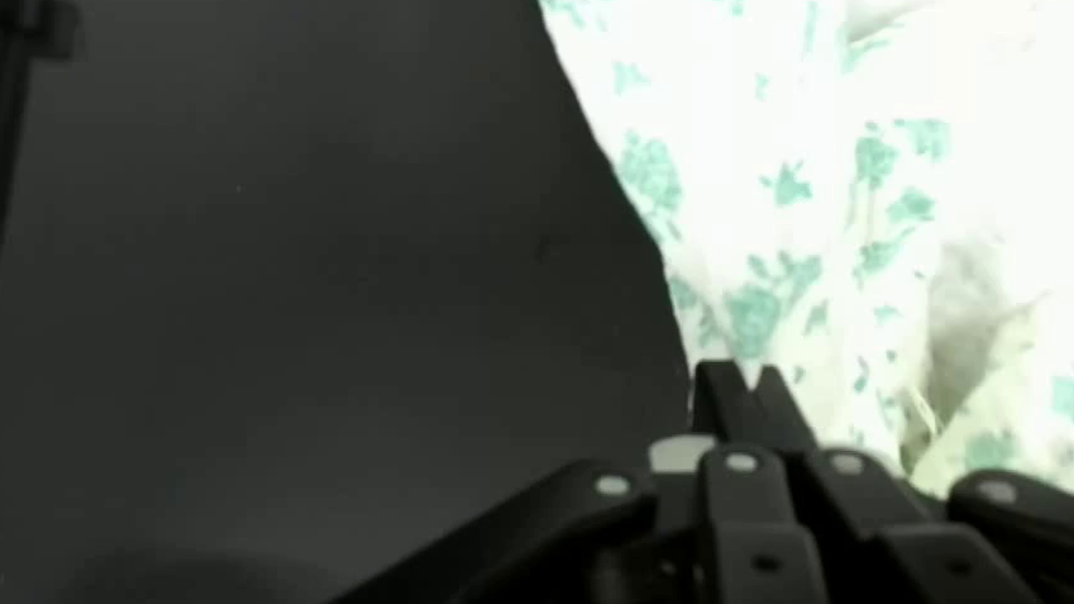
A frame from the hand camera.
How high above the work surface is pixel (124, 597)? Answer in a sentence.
Its height is 0.0 cm.
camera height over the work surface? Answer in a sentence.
It's 23.7 cm up.
